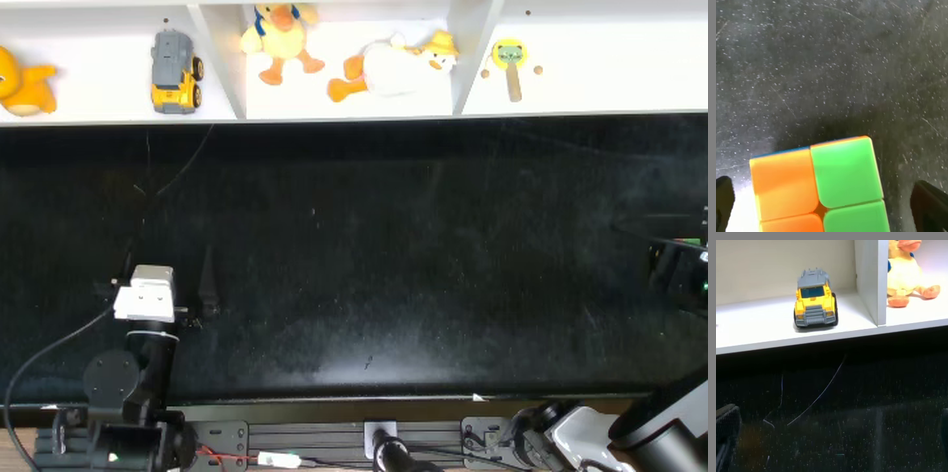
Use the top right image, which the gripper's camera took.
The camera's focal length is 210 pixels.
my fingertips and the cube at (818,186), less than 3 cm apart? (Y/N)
Y
